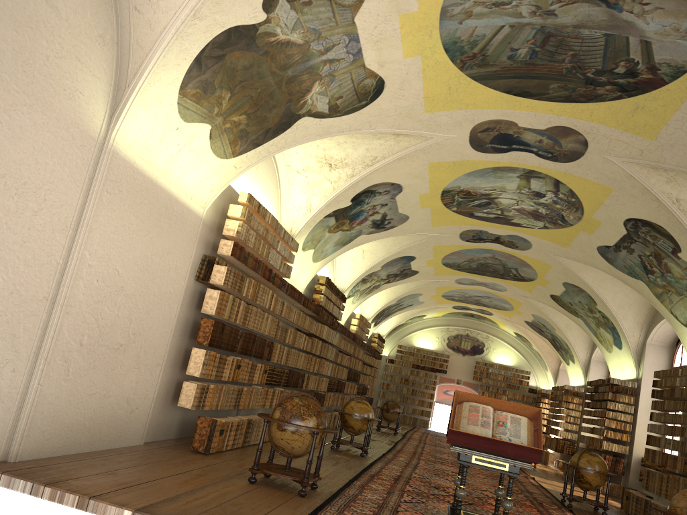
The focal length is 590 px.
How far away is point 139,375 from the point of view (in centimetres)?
953

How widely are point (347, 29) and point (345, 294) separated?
1499 cm

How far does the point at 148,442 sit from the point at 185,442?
1.00 m

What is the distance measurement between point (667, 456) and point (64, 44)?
15.1 m

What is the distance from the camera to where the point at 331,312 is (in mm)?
20301

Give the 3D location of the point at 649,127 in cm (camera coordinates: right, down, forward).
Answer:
(545, -253, 1058)

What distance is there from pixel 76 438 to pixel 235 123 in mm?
5331

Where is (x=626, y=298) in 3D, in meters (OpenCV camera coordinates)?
(9.54, 0.99, 20.06)

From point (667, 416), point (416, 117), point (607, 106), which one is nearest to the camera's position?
point (607, 106)

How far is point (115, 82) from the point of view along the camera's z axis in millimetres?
7739

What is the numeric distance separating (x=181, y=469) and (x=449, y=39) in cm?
776

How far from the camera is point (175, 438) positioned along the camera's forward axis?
11451 millimetres

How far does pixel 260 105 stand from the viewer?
9.81m

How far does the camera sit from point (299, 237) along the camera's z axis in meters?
15.5

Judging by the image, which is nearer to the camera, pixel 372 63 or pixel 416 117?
pixel 372 63

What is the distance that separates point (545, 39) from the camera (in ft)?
30.2

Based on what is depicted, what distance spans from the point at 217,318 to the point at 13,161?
561 centimetres

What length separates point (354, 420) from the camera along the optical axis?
15276mm

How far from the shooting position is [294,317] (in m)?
15.8

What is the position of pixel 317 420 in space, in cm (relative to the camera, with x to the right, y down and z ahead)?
(-39, 229, 899)

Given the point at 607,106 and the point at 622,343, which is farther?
the point at 622,343

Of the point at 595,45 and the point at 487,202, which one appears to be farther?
the point at 487,202

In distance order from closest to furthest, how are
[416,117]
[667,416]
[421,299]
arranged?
[416,117]
[667,416]
[421,299]
